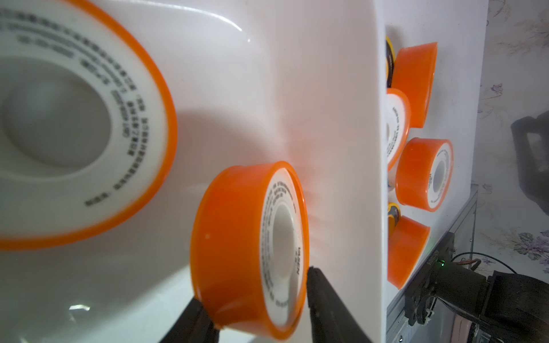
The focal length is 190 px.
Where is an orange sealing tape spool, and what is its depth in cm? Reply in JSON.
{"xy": [426, 163], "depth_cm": 17.7}
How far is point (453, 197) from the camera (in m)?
0.40
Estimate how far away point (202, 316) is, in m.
0.07
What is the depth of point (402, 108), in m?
0.14
